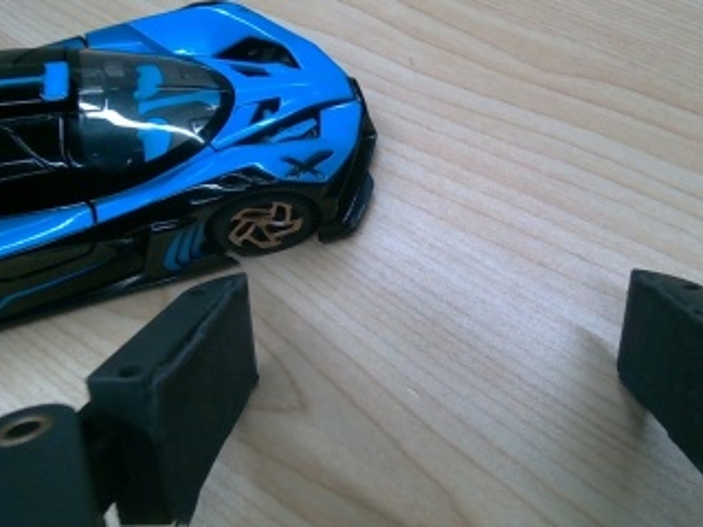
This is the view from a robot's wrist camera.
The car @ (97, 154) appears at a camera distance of 4 inches.
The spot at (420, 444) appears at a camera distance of 4 inches.
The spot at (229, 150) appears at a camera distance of 4 inches.
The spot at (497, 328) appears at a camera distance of 4 inches.
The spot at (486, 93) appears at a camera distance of 5 inches.
